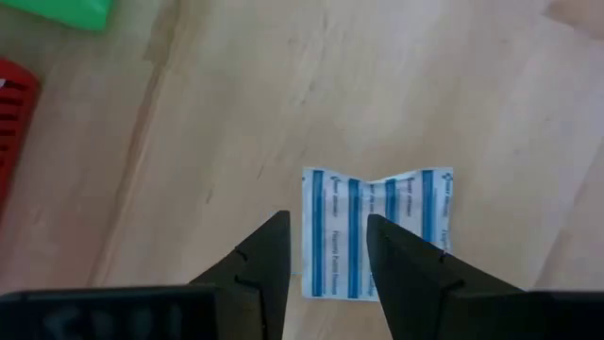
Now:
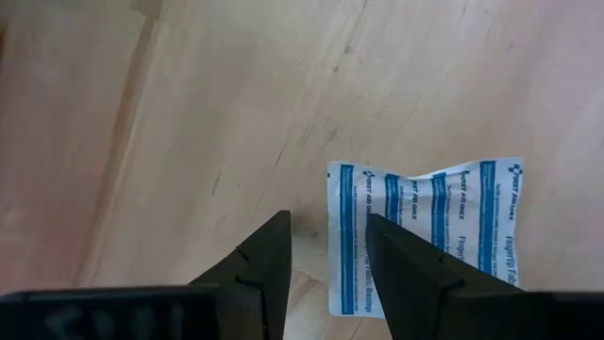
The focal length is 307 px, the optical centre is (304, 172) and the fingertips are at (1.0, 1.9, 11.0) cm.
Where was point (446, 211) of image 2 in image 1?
[397, 209]
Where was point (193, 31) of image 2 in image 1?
[193, 75]
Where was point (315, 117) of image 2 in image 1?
[289, 137]
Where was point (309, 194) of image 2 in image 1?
[287, 196]
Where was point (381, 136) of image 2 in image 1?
[343, 150]
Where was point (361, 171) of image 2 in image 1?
[330, 176]
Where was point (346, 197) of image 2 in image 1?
[317, 198]
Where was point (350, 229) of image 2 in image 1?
[320, 225]
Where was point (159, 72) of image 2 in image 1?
[165, 106]
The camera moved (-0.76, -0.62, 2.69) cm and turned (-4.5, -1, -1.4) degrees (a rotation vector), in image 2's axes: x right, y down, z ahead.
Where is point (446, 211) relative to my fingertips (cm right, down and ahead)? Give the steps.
In image 1: (397, 209)
Lens distortion: small
Corrected for the turn = (397, 209) rotated by (4.5, 1, 1.4) degrees = (402, 187)
Disparity in x = 402 - 446 = -44 px
Pixels from centre = 402 - 304 = 98 px
Depth = (focal length * move right - pixels from centre * move ahead) / disparity = (307 * (-0.76) - 98 * 2.69) / (-44) = (-233.32 - 263.62) / (-44) = -496.94 / (-44) = 11.3 cm
Right of the camera = (x - centre x) * depth / focal length = (446 - 304) * 11.3 / 307 = 5.2 cm
Down from the camera = (y - centre y) * depth / focal length = (211 - 172) * 11.3 / 307 = 1.4 cm
From the fingertips = (right, down, depth) - fingertips = (5.2, 1.4, 11.3) - (1.0, 1.9, 11.0) = (4.2, -0.5, 0.3) cm
Between the fingers? maybe
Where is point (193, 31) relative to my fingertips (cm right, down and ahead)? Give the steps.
In image 1: (193, 75)
Lens distortion: small
Corrected for the turn = (193, 75) rotated by (4.5, 1, 1.4) degrees = (199, 46)
Disparity in y = 46 - 31 = 15 px
Pixels from centre = 46 - 172 = -126 px
Depth = (focal length * move down - pixels from centre * move ahead) / disparity = (307 * (-0.62) - (-126) * 2.69) / 15 = (-190.34 - (-338.94)) / 15 = 148.6 / 15 = 9.9 cm
Right of the camera = (x - centre x) * depth / focal length = (193 - 304) * 9.9 / 307 = -3.6 cm
Down from the camera = (y - centre y) * depth / focal length = (31 - 172) * 9.9 / 307 = -4.5 cm
From the fingertips = (right, down, depth) - fingertips = (-3.6, -4.5, 9.9) - (1.0, 1.9, 11.0) = (-4.6, -6.4, -1.1) cm
Between the fingers? no
